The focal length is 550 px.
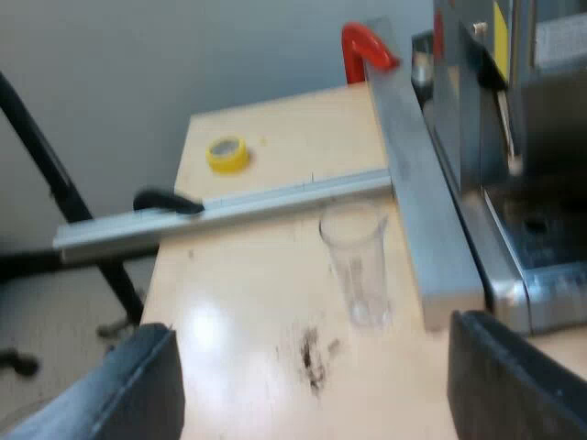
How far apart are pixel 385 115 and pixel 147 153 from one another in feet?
1.923

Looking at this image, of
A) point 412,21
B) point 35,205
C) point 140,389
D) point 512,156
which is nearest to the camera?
point 140,389

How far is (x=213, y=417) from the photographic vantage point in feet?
1.566

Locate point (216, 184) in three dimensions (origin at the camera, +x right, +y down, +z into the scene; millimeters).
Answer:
(-108, -64, 717)

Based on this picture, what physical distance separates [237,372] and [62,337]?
1187mm

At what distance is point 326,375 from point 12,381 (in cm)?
126.2

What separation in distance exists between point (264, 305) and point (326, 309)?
6.5 centimetres

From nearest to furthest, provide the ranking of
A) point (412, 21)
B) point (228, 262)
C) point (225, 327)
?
point (225, 327) < point (228, 262) < point (412, 21)

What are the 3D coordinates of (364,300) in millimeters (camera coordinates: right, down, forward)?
(56, 58, 485)

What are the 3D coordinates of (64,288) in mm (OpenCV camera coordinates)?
(-706, 163, 1674)

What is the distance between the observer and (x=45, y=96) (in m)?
1.002

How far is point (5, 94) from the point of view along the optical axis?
0.773 meters

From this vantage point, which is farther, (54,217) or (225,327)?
(54,217)

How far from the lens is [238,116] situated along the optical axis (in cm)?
83.1

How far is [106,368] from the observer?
9.3 cm

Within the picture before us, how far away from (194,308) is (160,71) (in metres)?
0.556

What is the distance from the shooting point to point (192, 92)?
3.274 ft

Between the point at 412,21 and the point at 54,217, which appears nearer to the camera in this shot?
the point at 412,21

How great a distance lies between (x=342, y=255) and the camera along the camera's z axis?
44.1 centimetres

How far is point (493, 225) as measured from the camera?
1.632 feet

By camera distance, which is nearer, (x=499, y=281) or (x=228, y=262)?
(x=499, y=281)

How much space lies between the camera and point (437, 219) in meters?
0.523

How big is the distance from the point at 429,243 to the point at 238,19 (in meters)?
0.575
